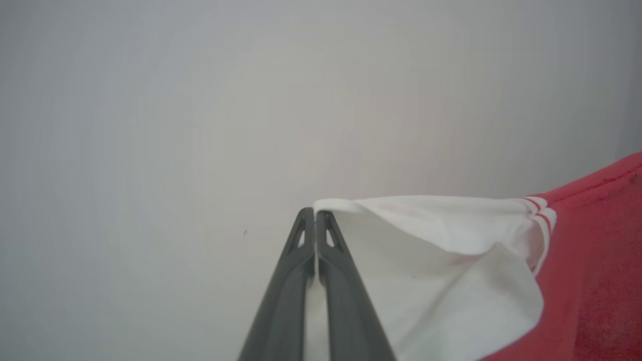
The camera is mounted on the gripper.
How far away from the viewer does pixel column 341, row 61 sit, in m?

0.381 meters

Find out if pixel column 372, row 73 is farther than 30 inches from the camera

no

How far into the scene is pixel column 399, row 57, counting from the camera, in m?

0.387 meters

